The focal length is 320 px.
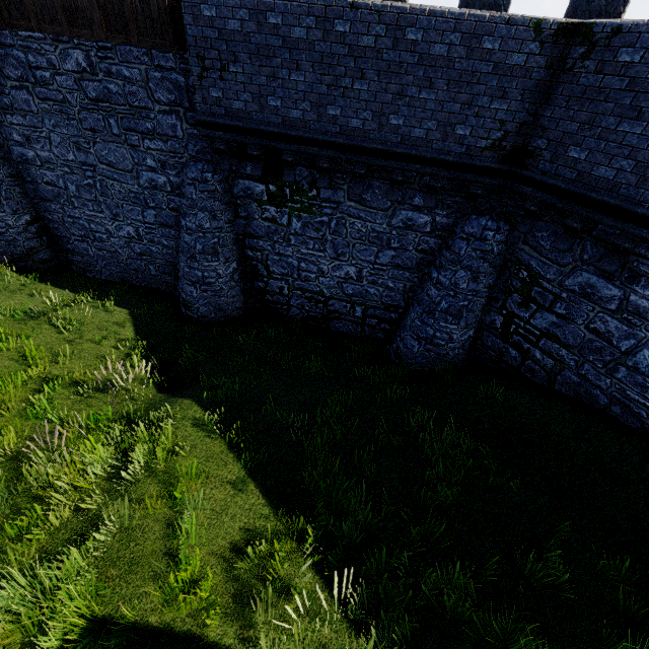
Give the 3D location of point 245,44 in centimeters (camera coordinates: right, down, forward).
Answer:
(-180, -643, 744)

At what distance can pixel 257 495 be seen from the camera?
5895 millimetres

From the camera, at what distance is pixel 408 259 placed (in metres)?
10.1

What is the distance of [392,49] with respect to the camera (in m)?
6.84

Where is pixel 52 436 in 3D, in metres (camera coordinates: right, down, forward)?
(-5.73, 2.36, 6.83)

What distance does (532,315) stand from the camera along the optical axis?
28.0ft

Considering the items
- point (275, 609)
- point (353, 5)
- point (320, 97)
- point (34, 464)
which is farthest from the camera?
point (320, 97)

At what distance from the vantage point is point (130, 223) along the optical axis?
11.9 m

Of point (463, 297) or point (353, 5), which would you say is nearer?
point (353, 5)

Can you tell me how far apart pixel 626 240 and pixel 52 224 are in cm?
1809

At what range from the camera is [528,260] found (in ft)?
27.1

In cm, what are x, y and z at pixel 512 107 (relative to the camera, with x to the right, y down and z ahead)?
(401, -462, 692)

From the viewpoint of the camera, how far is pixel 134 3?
7.88 m

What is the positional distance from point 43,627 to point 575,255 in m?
11.0

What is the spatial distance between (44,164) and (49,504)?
11654 mm

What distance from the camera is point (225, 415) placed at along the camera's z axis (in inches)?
300

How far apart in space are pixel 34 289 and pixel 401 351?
1317cm

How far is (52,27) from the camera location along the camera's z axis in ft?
28.2

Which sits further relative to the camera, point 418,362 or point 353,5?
point 418,362

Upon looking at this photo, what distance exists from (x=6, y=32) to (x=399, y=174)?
11.6 meters

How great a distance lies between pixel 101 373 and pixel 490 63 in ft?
39.3

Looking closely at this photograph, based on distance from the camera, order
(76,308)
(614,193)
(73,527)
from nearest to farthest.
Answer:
1. (73,527)
2. (614,193)
3. (76,308)

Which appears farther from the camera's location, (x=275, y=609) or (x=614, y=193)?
(x=614, y=193)
